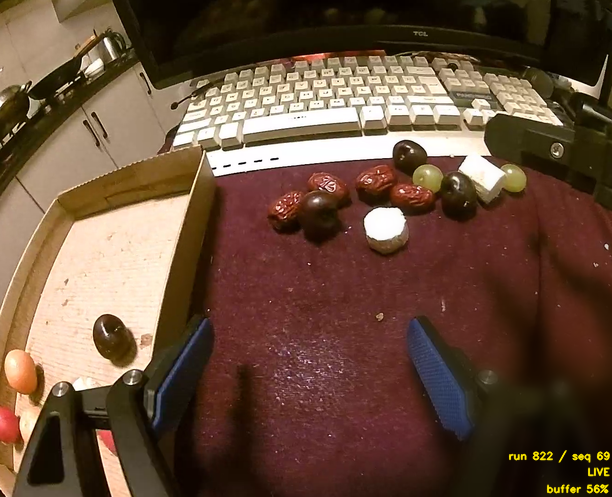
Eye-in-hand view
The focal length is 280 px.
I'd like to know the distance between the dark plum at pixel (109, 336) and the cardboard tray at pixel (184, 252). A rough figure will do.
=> roughly 3 inches
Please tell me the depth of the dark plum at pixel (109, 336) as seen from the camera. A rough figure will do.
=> Looks like 5 inches.
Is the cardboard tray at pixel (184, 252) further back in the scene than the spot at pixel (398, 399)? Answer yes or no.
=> Yes
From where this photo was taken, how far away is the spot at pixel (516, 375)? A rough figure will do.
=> Looks like 4 inches.
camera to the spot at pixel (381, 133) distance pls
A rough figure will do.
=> About 9 inches from the camera.
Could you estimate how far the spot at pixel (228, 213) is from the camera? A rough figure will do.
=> That's 8 inches.
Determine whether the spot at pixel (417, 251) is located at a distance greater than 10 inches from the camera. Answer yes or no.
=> No
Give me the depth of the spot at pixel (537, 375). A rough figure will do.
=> It's 4 inches away.
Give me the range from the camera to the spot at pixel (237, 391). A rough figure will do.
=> Roughly 5 inches from the viewpoint.
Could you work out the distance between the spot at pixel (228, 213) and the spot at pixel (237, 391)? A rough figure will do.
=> The distance is about 5 inches.
